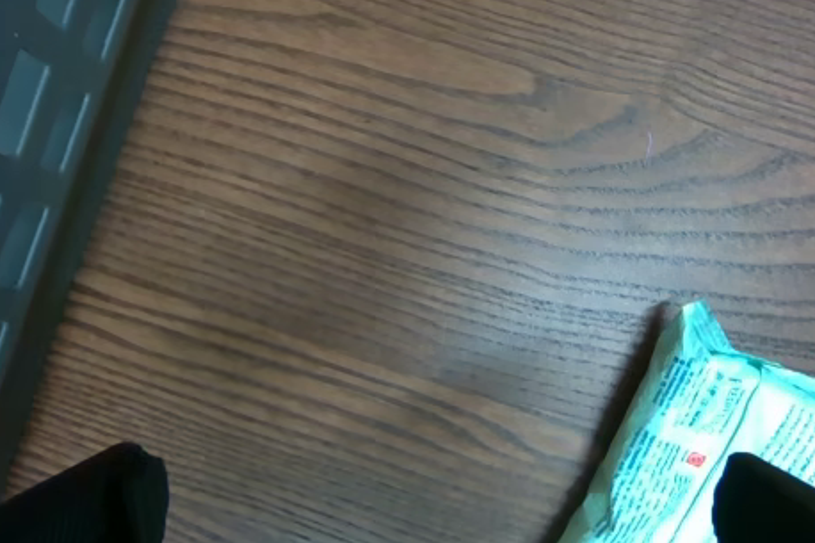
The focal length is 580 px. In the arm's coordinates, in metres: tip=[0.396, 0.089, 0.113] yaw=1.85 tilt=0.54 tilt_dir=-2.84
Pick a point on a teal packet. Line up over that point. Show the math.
Teal packet: at (723, 405)
Going straight down, the gripper lands at: (436, 391)
Error right in the image ≈ 0.091 m
Error up in the image ≈ 0.001 m
Image right, in the arm's axes = (cos(yaw), sin(yaw)) = (cos(1.85), sin(1.85)) = (-0.276, 0.961)
Image up, in the arm's axes = (-sin(yaw), cos(yaw)) = (-0.961, -0.276)
Move = error right × image right + error up × image up = 0.091 × (-0.276, 0.961) + 0.001 × (-0.961, -0.276) = (-0.026, 0.087) m
Target = tip + move = (0.396, 0.089) + (-0.026, 0.087) = (0.370, 0.176) m
Length of the move = √((-0.026)² + 0.087²) = 0.091 m
Lined up to begin with (within 0.02 m)? 0.091 ≥ 0.02, so no
